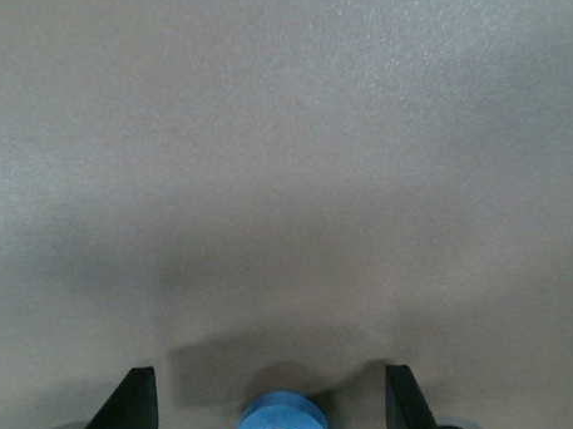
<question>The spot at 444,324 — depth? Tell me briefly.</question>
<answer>About 15.6 centimeters.</answer>
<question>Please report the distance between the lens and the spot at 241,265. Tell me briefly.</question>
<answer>Depth: 15.8 centimeters.</answer>
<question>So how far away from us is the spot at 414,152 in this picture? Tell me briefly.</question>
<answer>Close to 15.0 centimeters.</answer>
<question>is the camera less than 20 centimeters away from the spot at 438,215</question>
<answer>Yes.</answer>
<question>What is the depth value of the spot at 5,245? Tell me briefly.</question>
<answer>It's 16.1 centimeters away.</answer>
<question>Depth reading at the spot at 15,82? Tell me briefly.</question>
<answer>It's about 15.4 centimeters away.</answer>
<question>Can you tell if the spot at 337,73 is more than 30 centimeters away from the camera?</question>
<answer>No.</answer>
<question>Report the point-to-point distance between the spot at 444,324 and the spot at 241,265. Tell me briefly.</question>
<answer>approx 6.9 centimeters</answer>
